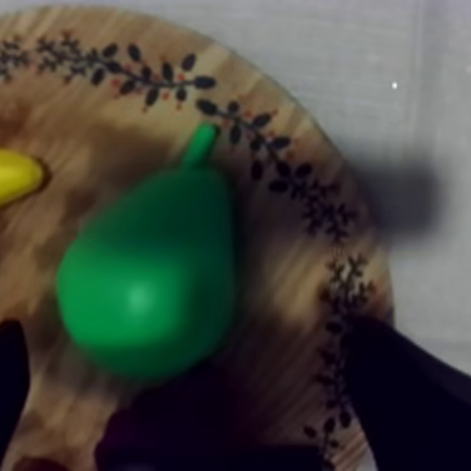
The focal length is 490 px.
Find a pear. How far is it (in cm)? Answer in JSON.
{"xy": [150, 288], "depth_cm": 16.4}
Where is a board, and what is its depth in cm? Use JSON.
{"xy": [132, 112], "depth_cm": 20.4}
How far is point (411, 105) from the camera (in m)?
0.187
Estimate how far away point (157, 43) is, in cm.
19.4
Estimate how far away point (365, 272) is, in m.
0.194
